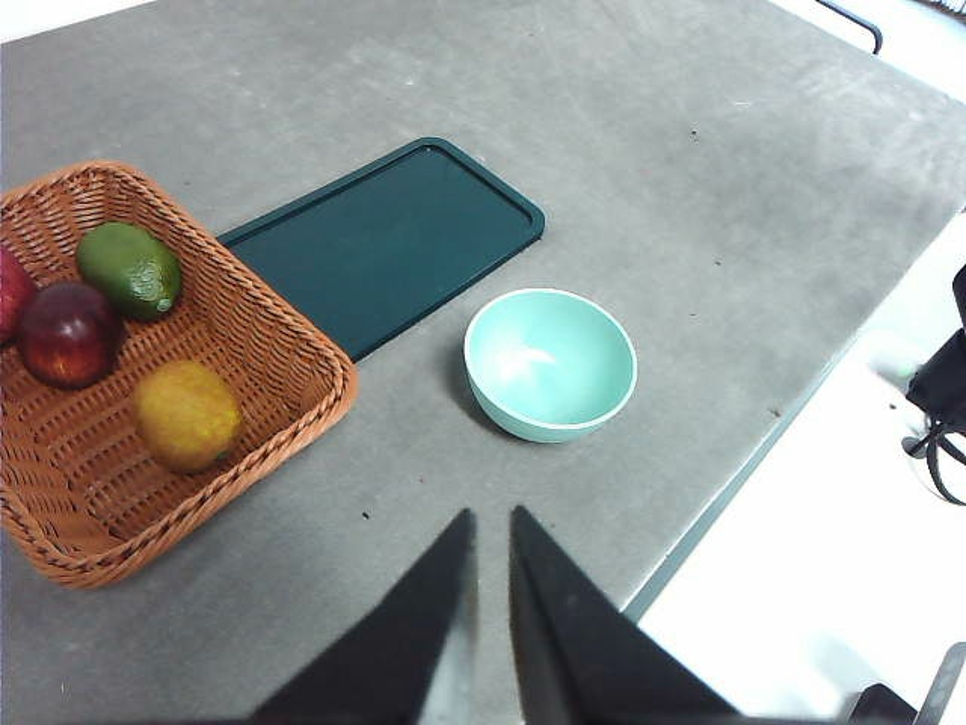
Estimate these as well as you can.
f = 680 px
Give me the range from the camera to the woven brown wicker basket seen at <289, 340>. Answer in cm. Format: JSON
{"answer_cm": 44.4}
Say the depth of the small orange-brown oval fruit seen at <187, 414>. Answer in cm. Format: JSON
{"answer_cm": 40.2}
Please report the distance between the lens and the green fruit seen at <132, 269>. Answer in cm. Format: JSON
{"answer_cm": 45.3}
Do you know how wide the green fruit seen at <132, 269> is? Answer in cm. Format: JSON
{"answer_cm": 5.1}
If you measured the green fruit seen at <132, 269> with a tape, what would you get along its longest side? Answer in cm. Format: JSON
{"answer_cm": 7.5}
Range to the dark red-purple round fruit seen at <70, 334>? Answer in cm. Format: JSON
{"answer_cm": 41.7}
